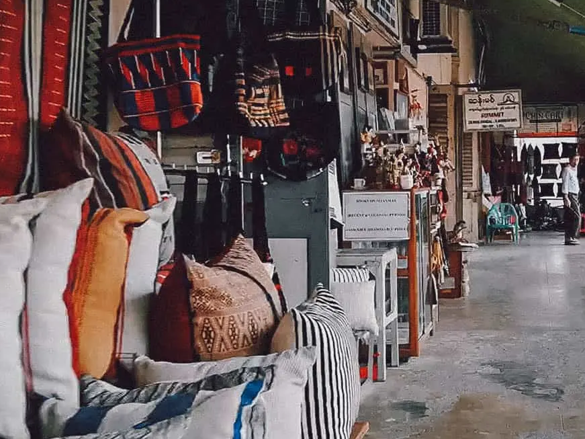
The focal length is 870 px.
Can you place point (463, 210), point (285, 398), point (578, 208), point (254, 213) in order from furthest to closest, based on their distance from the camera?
point (578, 208), point (463, 210), point (254, 213), point (285, 398)

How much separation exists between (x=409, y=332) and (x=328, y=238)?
1.96 m

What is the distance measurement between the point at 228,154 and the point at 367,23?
3329mm

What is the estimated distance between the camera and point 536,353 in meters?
5.41

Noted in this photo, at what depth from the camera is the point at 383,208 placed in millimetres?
4999

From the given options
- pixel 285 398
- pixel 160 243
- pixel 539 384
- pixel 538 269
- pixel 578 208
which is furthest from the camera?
pixel 578 208

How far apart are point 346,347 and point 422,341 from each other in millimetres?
3742

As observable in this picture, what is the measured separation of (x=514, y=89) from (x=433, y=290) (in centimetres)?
576

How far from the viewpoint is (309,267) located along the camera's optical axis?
359cm

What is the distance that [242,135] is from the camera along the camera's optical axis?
3107mm

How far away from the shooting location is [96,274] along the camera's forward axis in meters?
1.73

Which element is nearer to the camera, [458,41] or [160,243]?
[160,243]

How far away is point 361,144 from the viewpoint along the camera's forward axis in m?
5.49

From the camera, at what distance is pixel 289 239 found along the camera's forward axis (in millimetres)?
3629

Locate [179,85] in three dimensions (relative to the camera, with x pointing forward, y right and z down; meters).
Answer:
(2.49, -0.32, -0.38)

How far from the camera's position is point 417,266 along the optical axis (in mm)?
5297

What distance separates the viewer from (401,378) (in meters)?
4.85

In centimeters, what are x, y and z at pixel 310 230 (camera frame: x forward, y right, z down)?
(362, 8, 4)

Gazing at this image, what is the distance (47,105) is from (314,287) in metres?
1.66

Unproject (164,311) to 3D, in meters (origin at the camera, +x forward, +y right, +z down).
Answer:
(1.89, -0.28, 0.20)

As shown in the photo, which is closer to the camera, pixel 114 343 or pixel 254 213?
pixel 114 343

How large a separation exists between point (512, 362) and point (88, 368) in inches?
155

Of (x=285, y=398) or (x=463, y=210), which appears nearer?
(x=285, y=398)
